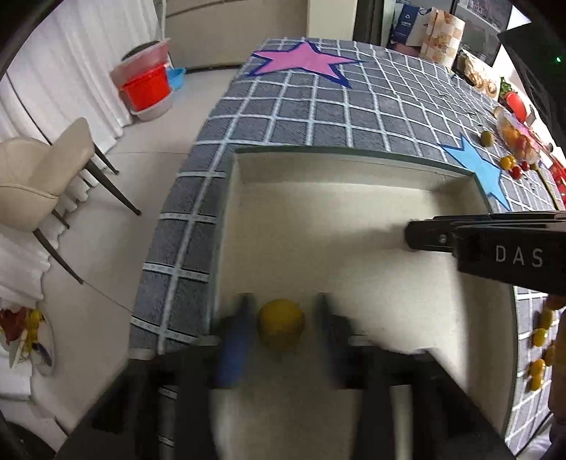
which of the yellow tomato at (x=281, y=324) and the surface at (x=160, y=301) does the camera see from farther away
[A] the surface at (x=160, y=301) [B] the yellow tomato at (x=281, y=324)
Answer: A
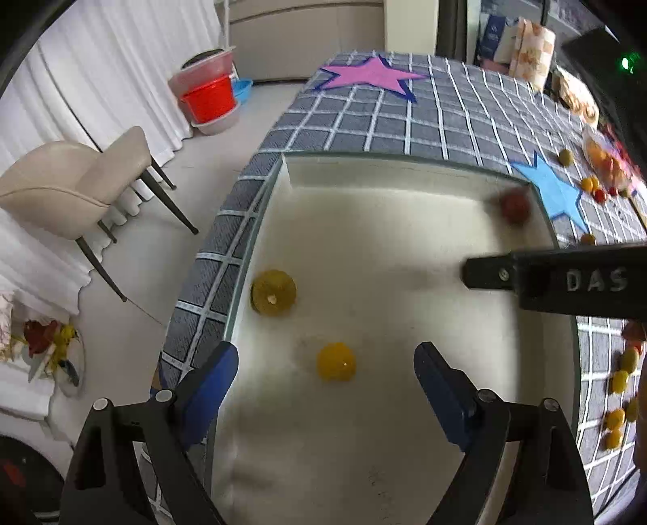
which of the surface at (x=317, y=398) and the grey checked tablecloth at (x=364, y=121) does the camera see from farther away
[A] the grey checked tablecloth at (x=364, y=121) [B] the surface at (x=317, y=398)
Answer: A
